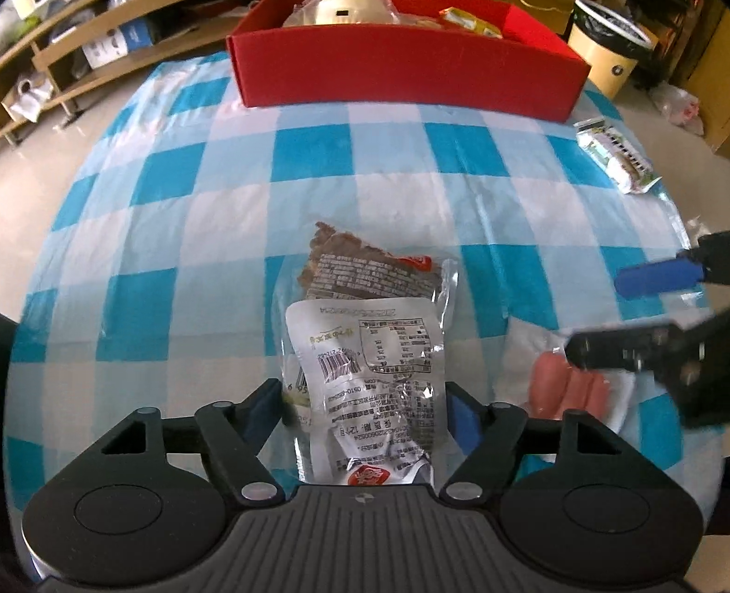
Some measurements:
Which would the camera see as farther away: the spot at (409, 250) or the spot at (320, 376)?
The spot at (409, 250)
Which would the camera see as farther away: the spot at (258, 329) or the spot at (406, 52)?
The spot at (406, 52)
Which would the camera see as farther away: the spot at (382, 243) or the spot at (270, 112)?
The spot at (270, 112)
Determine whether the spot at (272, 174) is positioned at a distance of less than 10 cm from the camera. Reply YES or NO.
NO
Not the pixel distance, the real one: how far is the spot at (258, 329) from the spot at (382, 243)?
Approx. 8.3 cm
